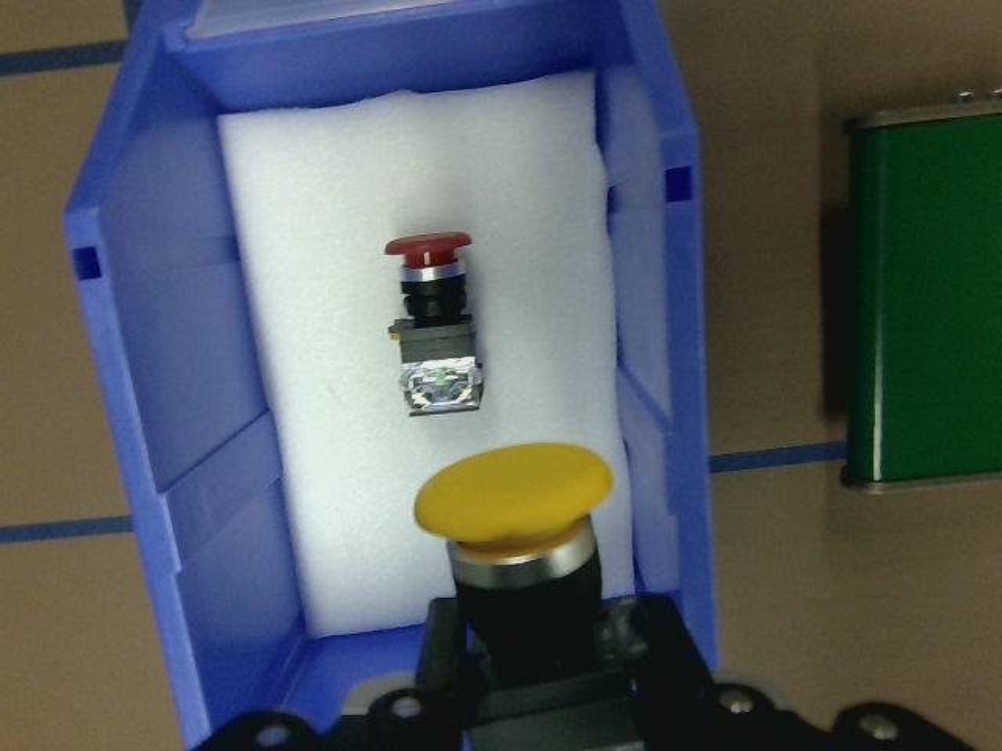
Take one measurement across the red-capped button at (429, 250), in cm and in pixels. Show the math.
Physical size ≈ 3.1 cm
Opposite edges: (390, 255), (462, 247)
Apparent size = √((462 - 390)² + (255 - 247)²) = 72 px
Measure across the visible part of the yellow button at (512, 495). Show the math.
Physical size ≈ 4.1 cm
Opposite edges: (416, 506), (612, 484)
Apparent size = √((612 - 416)² + (506 - 484)²) = 197 px
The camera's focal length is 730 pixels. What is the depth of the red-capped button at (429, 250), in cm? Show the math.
Depth = focal length × physical size / apparent size = 730 × 3.1 / 72 = 31.4 cm
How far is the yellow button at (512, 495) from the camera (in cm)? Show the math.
Depth = focal length × physical size / apparent size = 730 × 4.1 / 197 = 15.2 cm
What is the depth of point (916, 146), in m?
0.292
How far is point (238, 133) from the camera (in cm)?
32.7
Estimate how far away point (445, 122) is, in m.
0.326
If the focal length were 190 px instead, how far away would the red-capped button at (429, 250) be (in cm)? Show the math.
Depth = focal length × physical size / apparent size = 190 × 3.1 / 72 = 8.2 cm
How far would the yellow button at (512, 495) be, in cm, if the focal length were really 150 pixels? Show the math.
Depth = focal length × physical size / apparent size = 150 × 4.1 / 197 = 3.1 cm
